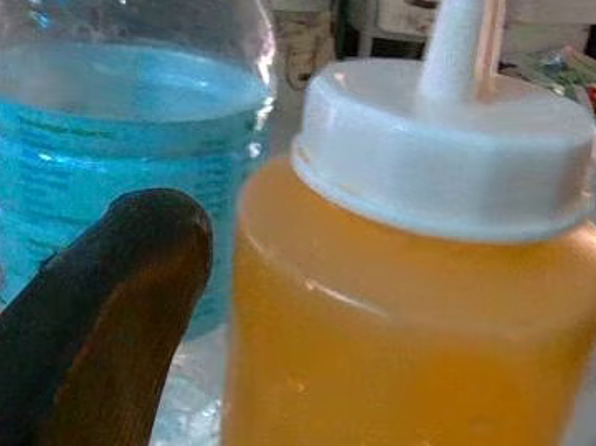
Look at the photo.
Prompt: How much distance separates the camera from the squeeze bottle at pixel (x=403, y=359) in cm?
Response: 7.2 centimetres

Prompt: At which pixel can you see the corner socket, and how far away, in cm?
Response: Not in this picture

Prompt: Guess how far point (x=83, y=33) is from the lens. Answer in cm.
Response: 12.7 centimetres

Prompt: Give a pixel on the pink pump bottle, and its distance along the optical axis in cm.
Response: Not in this picture

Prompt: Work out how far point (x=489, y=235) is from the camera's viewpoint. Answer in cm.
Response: 7.1 centimetres

